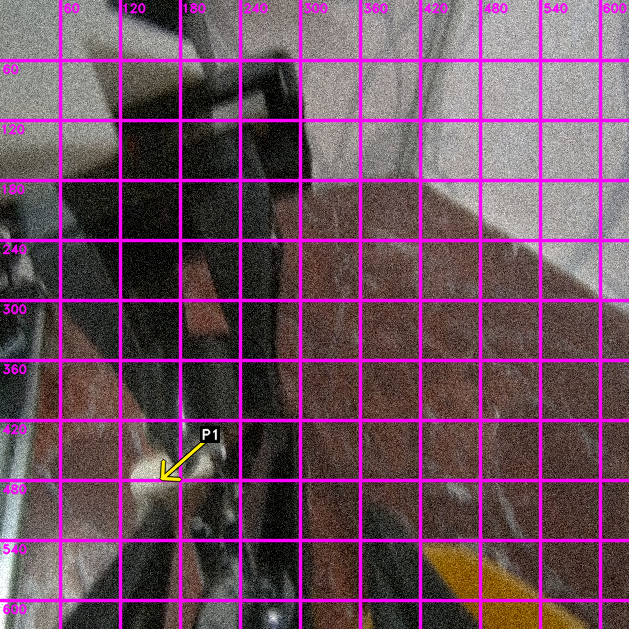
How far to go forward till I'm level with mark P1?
12.2cm.
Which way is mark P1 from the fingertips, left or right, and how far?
7.2cm to the left.
